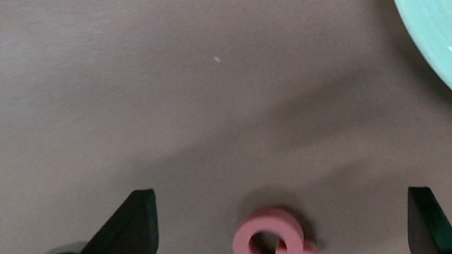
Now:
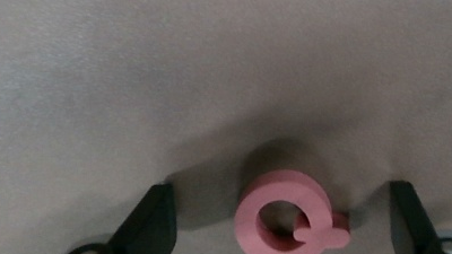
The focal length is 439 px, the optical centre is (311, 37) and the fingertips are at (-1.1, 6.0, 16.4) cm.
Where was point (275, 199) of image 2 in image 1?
[264, 228]
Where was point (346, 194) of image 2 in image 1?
[314, 227]
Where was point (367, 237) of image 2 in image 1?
out of view
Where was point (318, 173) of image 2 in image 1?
[295, 211]
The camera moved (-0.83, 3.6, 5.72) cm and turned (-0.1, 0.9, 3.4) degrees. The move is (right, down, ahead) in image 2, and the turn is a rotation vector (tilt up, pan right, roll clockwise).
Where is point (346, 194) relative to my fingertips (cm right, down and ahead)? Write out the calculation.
In image 1: (314, 227)
Lens distortion: small
Without the rotation = (314, 227) rotated by (0.1, -0.9, -3.4) degrees = (318, 226)
Shift in y = 226 - 194 = 32 px
Pixels from centre = 226 - 37 = 189 px
Depth = (focal length · move down - pixels from centre · move ahead) / shift = (439 · 3.6 - 189 · 5.72) / 32 = (1580.4 - 1081.08) / 32 = 499.32 / 32 = 15.6 cm
Right of the camera = (x - centre x) · depth / focal length = (346 - 311) · 15.6 / 439 = 1.2 cm
Down from the camera = (y - centre y) · depth / focal length = (194 - 37) · 15.6 / 439 = 5.6 cm
Offset = (right, down, depth) - fingertips = (1.2, 5.6, 15.6) - (-1.1, 6.0, 16.4) = (2.3, -0.4, -0.8) cm
If I closed now, would that point be between the fingertips? maybe
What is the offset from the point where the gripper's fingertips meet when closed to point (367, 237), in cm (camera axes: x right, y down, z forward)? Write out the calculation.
In image 1: out of view, so can't triangulate
Depth ≈ 15.2 cm
Right of the camera = (x - centre x) · depth / focal length = (367 - 311) · 15.2 / 439 = 1.9 cm
Down from the camera = (y - centre y) · depth / focal length = (237 - 37) · 15.2 / 439 = 6.9 cm
Offset = (right, down, depth) - fingertips = (1.9, 6.9, 15.2) - (-1.1, 6.0, 16.4) = (3.0, 0.9, -1.2) cm
If I closed now, would that point be between the fingertips? maybe
